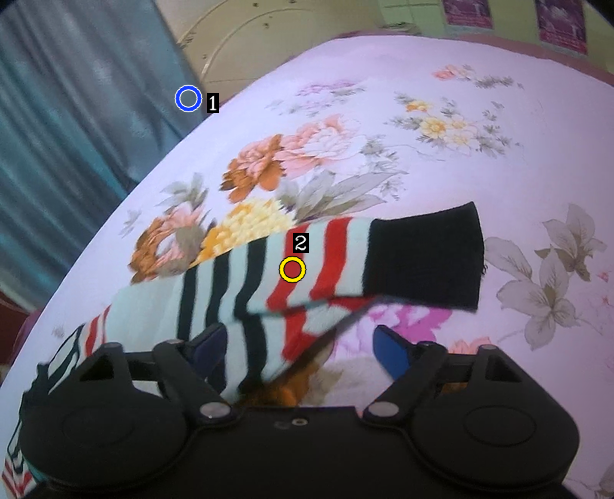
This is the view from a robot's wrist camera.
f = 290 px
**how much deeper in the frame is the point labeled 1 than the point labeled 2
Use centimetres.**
Around 99.3 centimeters.

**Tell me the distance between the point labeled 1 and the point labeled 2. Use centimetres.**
Around 141.8 centimeters.

